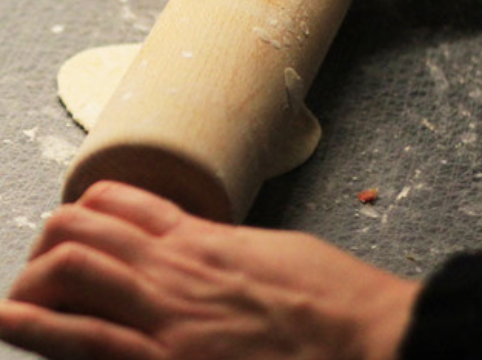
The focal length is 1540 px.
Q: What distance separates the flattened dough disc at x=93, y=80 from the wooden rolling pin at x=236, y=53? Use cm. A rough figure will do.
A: 13
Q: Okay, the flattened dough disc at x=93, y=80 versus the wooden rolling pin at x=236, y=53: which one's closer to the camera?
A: wooden rolling pin
